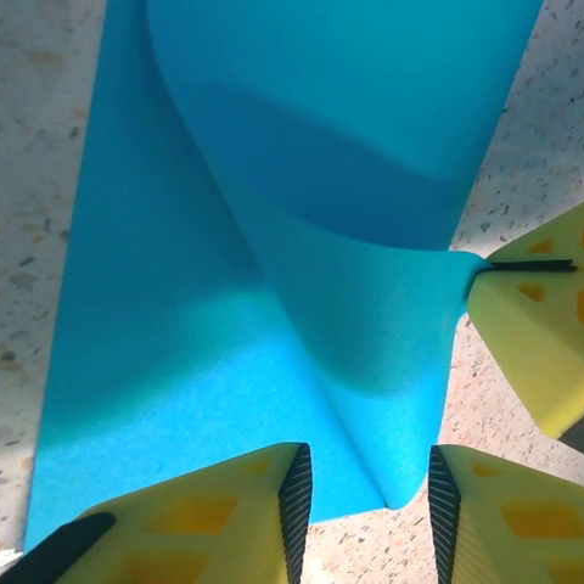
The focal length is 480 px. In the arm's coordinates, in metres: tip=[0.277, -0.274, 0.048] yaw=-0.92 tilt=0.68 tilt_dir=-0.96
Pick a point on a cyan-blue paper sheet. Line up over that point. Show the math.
Cyan-blue paper sheet: pixel (264, 288)
Going straight down, the gripper lands at: (276, 371)
Offset right in the picture ≈ 0.000 m
Offset up in the picture ≈ 0.024 m
Picture right, in the arm's axes = (cos(yaw), sin(yaw)) = (cos(-0.92), sin(-0.92)) = (0.606, -0.796)
Picture up, in the arm's axes = (-sin(yaw), cos(yaw)) = (0.796, 0.606)
Move = offset right * picture right + offset up * picture up = 0.000 * (0.606, -0.796) + 0.024 * (0.796, 0.606) = (0.019, 0.015) m
Goal = tip + move = (0.277, -0.274) + (0.019, 0.015) = (0.296, -0.259) m
Distance to move = sqrt(0.019^2 + 0.015^2) = 0.024 m
Lined up before the move (within 0.02 m)? 0.024 >= 0.02, so no
